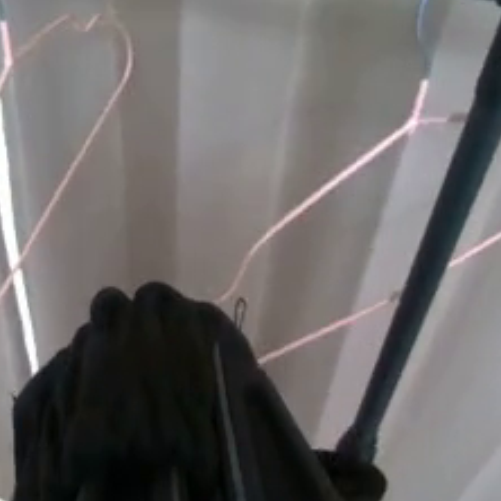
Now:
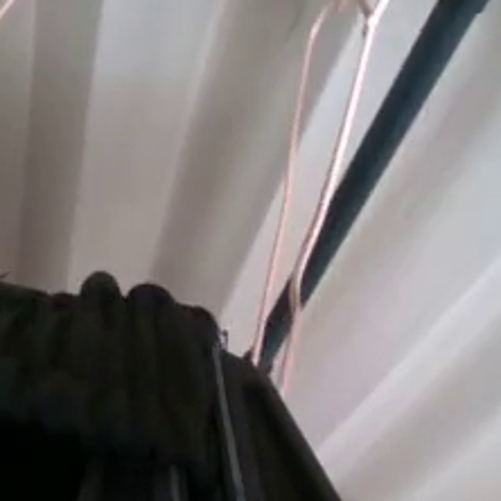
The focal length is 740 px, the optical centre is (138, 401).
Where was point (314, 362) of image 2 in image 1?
[432, 423]
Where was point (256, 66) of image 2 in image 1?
[330, 154]
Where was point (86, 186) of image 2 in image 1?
[184, 281]
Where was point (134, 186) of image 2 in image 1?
[229, 275]
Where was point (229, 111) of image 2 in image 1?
[310, 198]
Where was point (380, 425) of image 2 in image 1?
out of view
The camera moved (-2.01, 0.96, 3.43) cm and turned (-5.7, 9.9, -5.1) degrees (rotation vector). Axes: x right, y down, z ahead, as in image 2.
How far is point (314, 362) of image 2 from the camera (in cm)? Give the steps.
In image 1: (432, 423)
Lens distortion: small
Corrected for the turn = (432, 423) rotated by (5.7, -9.9, 5.1) degrees = (293, 369)
Disparity in x = 293 - 314 = -21 px
Pixels from centre = 293 - 138 = 155 px
Depth = (focal length * move right - pixels from centre * move ahead) / disparity = (740 * (-2.01) - 155 * 3.43) / (-21) = (-1487.4 - 531.65) / (-21) = -2019.05 / (-21) = 96.1 cm
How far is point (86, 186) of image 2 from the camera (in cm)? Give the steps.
In image 1: (184, 281)
Lens distortion: small
Corrected for the turn = (184, 281) rotated by (5.7, -9.9, 5.1) degrees = (70, 202)
Disparity in x = 70 - 86 = -16 px
Pixels from centre = 70 - 138 = -68 px
Depth = (focal length * move right - pixels from centre * move ahead) / disparity = (740 * (-2.01) - (-68) * 3.43) / (-16) = (-1487.4 - (-233.24)) / (-16) = -1254.16 / (-16) = 78.4 cm
